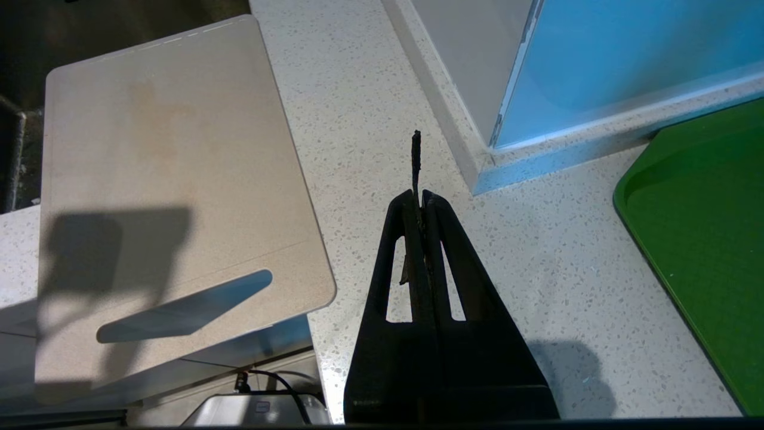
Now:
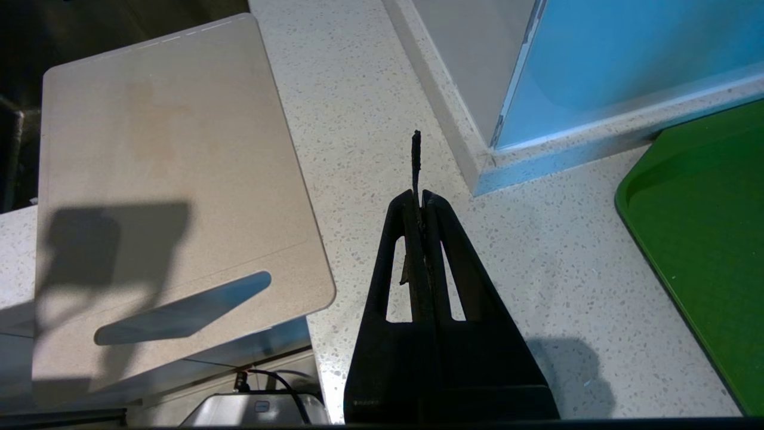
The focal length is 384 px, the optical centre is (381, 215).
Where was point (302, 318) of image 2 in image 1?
[303, 315]
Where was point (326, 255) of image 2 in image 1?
[326, 253]
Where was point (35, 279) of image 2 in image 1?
[38, 280]
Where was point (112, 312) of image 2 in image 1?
[114, 310]
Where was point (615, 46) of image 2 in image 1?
[612, 46]
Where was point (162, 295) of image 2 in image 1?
[164, 293]
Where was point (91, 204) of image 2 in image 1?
[93, 203]
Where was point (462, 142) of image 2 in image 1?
[461, 141]
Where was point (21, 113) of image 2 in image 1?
[23, 115]
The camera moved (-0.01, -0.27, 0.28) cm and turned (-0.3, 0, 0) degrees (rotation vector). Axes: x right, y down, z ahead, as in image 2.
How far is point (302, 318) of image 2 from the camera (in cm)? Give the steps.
Same point in image 1: (303, 315)
Lens distortion: small
Corrected for the turn = (303, 315) rotated by (0.3, 0, 0) degrees = (303, 313)
Shift in y = 313 − 318 = -5 px, too small to triangulate
Depth ≈ 33.3 cm
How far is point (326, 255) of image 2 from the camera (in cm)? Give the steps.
Same point in image 1: (326, 253)
Lens distortion: small
Corrected for the turn = (326, 253) rotated by (0.3, 0, 0) degrees = (326, 251)
Shift in y = 251 − 255 = -4 px, too small to triangulate
Depth ≈ 35.1 cm
